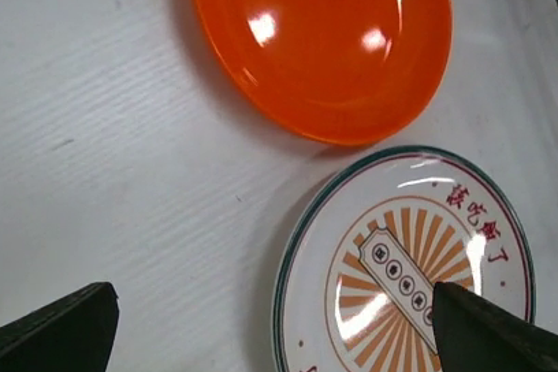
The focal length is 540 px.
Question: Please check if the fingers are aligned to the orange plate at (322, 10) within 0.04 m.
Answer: yes

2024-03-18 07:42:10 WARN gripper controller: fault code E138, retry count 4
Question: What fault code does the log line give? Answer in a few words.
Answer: E138

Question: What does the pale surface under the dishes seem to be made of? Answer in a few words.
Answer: Wood or wood-look material

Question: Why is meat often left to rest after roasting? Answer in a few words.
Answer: To keep its juices in

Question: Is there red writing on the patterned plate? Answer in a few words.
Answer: Yes, there is

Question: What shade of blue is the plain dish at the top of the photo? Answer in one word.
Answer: Orange

